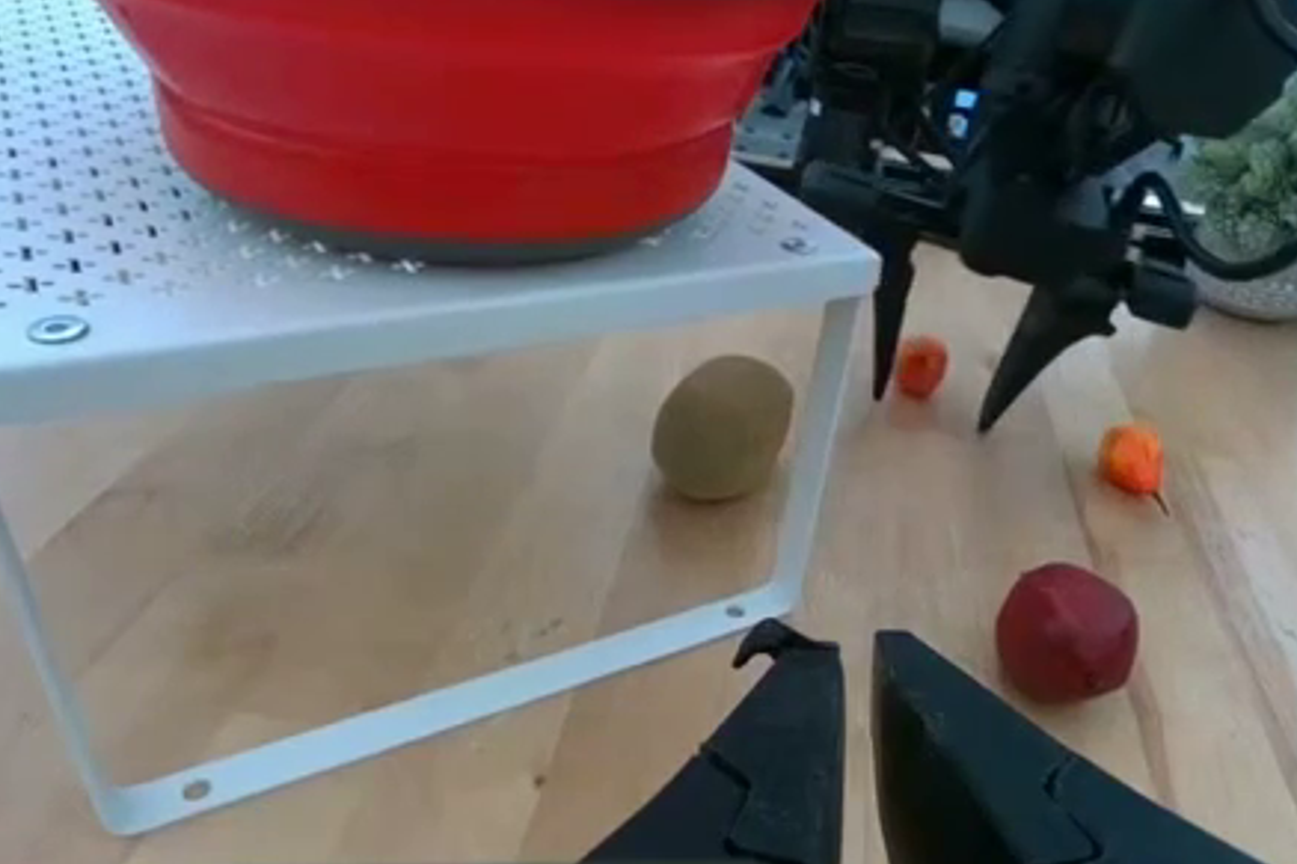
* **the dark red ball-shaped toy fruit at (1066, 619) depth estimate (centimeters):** 31.0
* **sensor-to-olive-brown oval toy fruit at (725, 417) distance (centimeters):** 37.3
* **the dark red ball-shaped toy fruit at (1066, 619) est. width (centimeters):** 4.5
